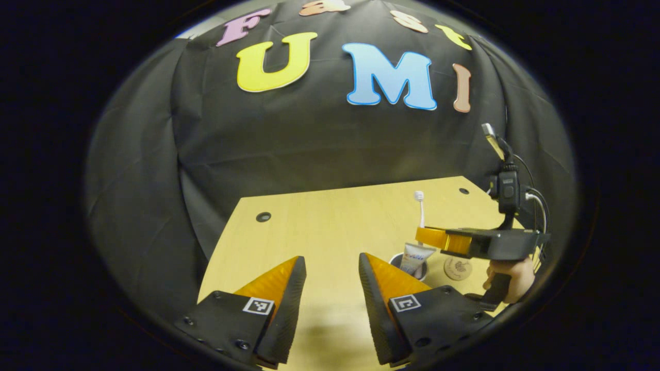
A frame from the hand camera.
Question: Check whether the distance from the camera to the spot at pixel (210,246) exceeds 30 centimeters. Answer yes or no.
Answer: Yes.

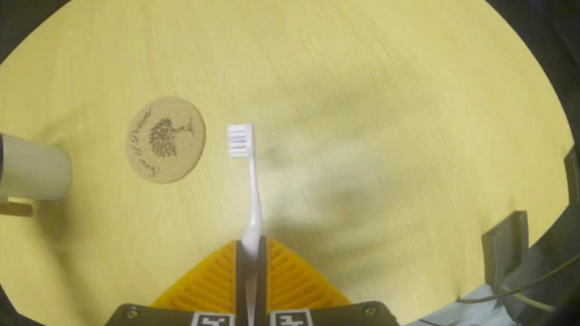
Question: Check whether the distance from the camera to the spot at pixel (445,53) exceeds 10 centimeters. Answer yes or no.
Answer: Yes.

